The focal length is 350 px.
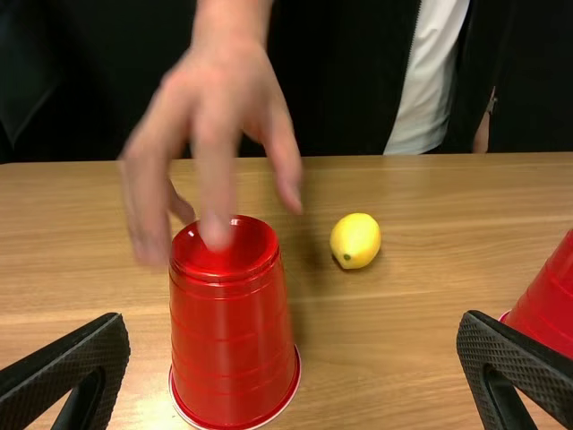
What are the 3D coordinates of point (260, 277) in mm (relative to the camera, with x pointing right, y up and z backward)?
(-15, -34, -188)

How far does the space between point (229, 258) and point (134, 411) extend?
0.130 metres

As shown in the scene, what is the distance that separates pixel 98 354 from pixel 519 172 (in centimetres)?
68.5

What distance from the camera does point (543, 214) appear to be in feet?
1.537

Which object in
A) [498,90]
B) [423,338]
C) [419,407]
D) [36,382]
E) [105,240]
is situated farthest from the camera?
[498,90]

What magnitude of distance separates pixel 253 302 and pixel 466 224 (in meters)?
0.352

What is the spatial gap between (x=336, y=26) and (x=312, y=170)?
223 millimetres

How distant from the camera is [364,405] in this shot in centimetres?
23.5

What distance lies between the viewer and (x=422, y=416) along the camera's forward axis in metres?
0.229

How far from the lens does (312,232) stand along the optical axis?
0.415 meters

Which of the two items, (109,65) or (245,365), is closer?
(245,365)

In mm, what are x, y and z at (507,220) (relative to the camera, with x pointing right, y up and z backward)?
(283, -10, -452)

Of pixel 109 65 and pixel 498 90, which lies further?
pixel 498 90

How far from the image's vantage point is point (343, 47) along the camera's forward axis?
549 mm

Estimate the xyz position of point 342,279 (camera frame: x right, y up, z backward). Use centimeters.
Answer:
(5.2, -6.5, -34.6)

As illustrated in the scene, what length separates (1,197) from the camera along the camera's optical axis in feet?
1.531

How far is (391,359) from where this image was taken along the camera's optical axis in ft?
0.875

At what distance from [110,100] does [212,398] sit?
535 mm

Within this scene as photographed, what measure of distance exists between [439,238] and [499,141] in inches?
15.95

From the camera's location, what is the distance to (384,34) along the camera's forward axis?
1.777 feet

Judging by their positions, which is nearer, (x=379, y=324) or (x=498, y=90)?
(x=379, y=324)

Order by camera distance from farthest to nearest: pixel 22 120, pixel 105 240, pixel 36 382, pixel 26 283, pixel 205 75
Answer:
pixel 22 120
pixel 105 240
pixel 26 283
pixel 205 75
pixel 36 382

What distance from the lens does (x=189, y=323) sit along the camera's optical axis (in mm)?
193
